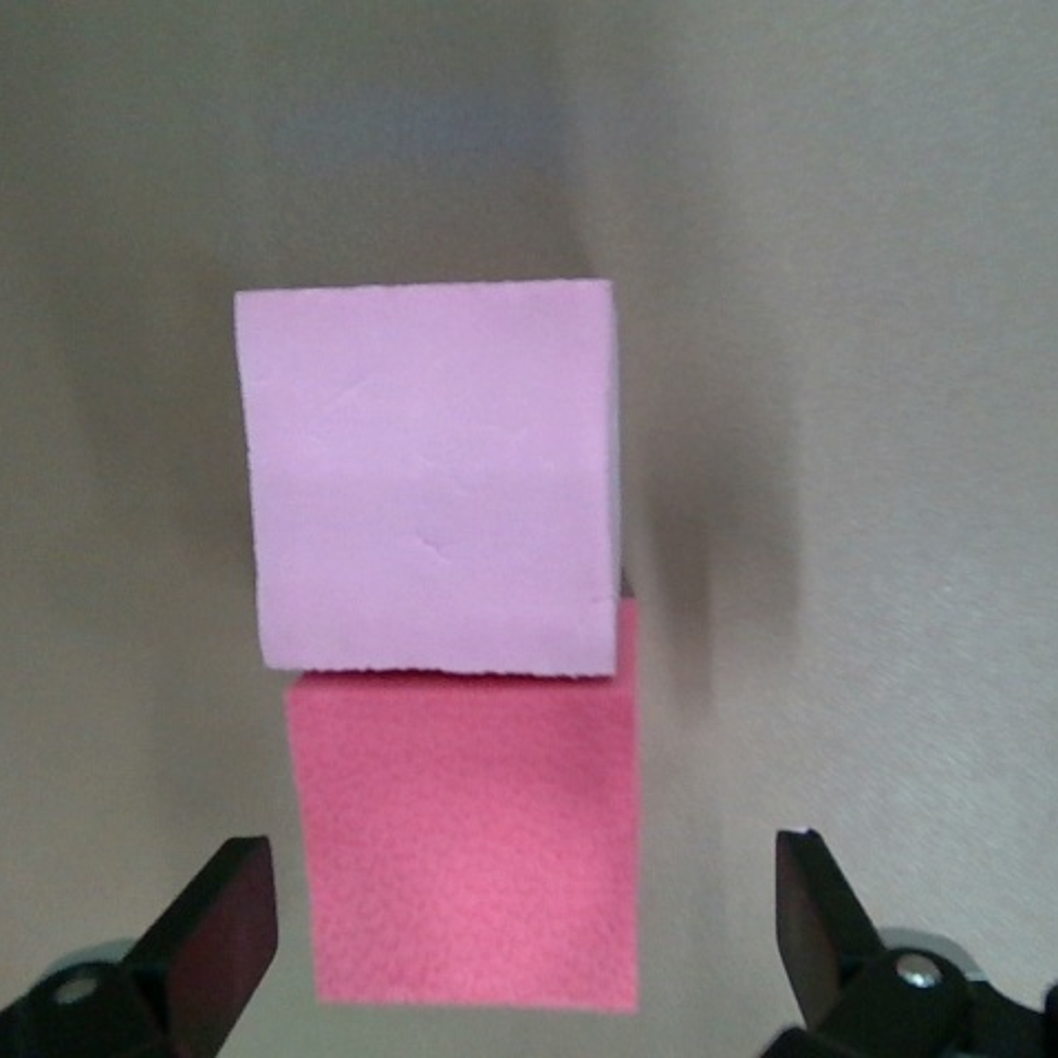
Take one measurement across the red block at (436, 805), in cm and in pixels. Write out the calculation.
Real size ≈ 5.9 cm
Opposite edges: (300, 805), (638, 805)
Size in pixels = 638 - 300 = 338 px
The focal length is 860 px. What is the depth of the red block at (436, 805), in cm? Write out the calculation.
Distance = focal length · real size / size in pixels = 860 · 5.9 / 338 = 15.0 cm
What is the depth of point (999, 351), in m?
0.179
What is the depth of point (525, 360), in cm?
13.5
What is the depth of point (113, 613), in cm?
21.7
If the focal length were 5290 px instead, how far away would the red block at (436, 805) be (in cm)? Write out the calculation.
Distance = focal length · real size / size in pixels = 5290 · 5.9 / 338 = 92.3 cm
